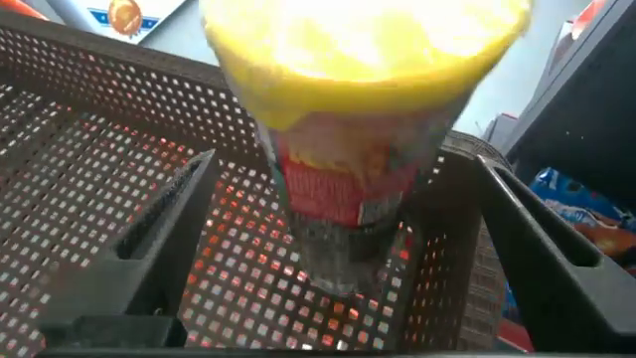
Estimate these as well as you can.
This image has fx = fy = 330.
[INFO] pixel (23,297) vs pixel (595,311) farther: pixel (23,297)
[INFO] pixel (507,190) range from camera: 104 mm
[INFO] pixel (566,87) / pixel (443,168) distance: 408 mm
[INFO] spatial distance pixel (595,311) to pixel (23,297): 348 mm
[INFO] additional distance pixel (566,87) beyond pixel (178,254): 384 mm
[INFO] pixel (230,219) depth value: 281 mm
[INFO] distance camera to pixel (443,168): 212 mm
